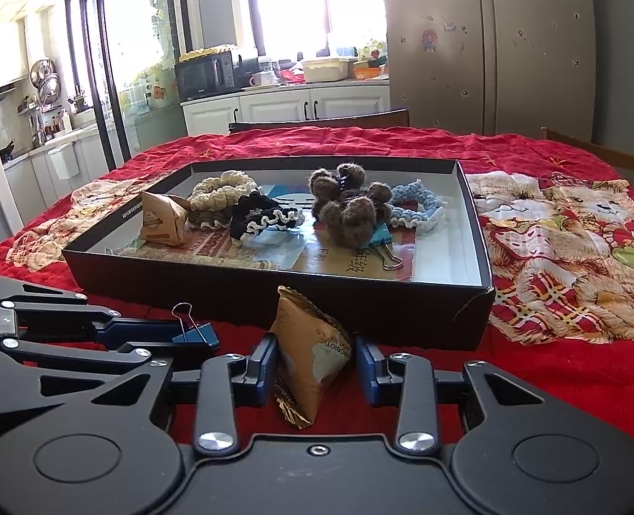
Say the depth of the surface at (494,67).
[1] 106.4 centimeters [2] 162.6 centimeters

1

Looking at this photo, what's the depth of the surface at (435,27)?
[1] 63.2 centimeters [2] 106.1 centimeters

2

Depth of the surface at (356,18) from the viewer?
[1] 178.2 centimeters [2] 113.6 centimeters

1

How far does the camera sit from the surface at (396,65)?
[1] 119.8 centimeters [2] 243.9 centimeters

1

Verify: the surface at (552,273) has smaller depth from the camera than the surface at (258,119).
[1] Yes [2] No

1

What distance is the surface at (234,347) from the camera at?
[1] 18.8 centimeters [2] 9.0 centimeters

1

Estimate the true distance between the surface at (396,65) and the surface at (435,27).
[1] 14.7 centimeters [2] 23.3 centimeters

2

